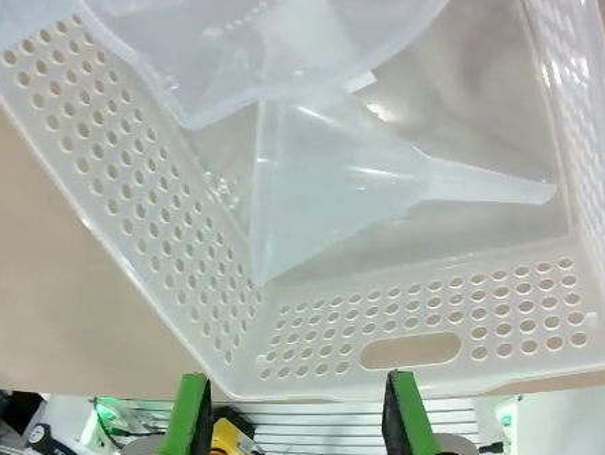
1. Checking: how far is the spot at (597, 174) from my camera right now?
163 mm
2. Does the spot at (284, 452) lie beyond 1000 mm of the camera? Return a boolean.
false
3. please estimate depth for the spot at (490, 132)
218 mm
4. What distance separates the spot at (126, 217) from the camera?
223 mm
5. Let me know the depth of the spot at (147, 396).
464 mm
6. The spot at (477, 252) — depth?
261 mm
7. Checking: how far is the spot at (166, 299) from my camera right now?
237 mm
